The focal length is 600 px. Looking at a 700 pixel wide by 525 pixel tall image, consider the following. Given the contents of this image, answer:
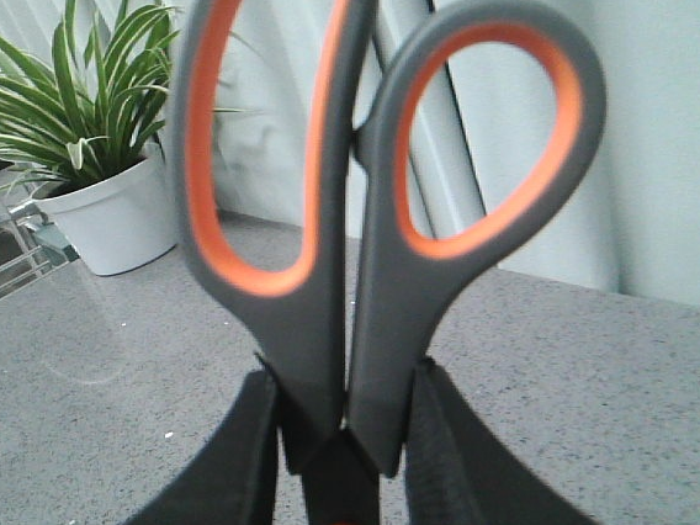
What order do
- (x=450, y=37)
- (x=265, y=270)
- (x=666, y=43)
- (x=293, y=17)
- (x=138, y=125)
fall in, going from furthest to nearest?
(x=138, y=125) > (x=265, y=270) > (x=293, y=17) > (x=666, y=43) > (x=450, y=37)

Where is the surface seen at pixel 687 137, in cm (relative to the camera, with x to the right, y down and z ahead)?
(22.7, -8.4, 41.0)

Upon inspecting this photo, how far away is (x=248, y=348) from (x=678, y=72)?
407 millimetres

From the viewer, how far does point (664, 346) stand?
16.18 inches

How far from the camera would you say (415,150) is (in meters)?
0.568

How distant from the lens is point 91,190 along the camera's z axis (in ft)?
2.461

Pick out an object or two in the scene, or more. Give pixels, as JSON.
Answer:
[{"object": "scissors", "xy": [355, 240]}, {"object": "potted spider plant", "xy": [85, 153]}]

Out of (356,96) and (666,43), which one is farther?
(666,43)

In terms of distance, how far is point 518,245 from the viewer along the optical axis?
0.115m

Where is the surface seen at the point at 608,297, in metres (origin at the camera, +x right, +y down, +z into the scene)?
(0.201, 0.027, 0.475)

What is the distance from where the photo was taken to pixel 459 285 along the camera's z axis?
0.377 ft

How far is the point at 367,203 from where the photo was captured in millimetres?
112

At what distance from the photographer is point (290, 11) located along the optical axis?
24.28 inches

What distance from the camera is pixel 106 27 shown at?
0.869 meters

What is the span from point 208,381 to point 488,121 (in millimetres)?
323

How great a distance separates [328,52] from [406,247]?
38 millimetres

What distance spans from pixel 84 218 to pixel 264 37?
33.2 cm

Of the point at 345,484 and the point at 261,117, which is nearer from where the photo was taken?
the point at 345,484
